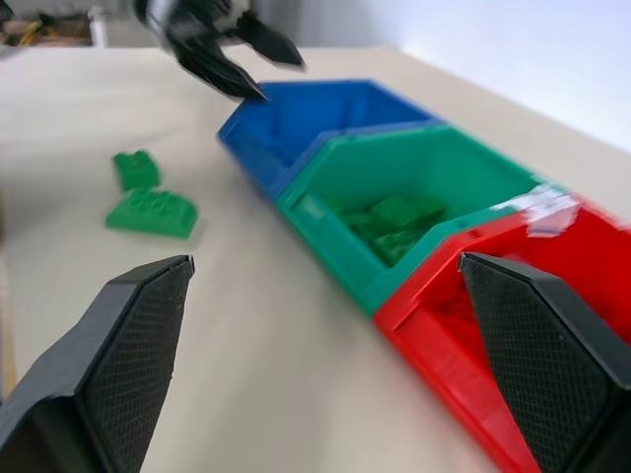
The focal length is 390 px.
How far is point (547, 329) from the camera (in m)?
0.068
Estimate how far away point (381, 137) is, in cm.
30.2
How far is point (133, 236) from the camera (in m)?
0.292
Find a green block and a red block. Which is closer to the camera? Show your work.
Green block: pixel (163, 212), depth ≈ 29.1 cm
Red block: pixel (428, 319), depth ≈ 21.6 cm
Comparison: 21.6 < 29.1
Closer to the camera: red block
